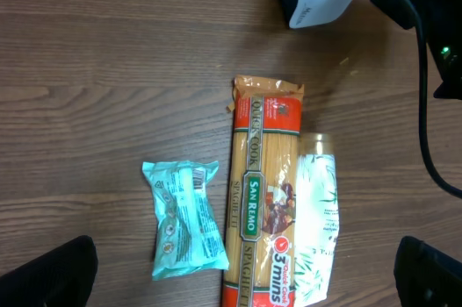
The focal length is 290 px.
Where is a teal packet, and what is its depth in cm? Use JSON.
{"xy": [190, 246], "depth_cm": 30.8}
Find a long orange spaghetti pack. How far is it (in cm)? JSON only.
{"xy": [258, 288], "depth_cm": 31.0}
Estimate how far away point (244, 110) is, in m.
0.35
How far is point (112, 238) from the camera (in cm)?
31.7
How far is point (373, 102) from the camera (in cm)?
43.3
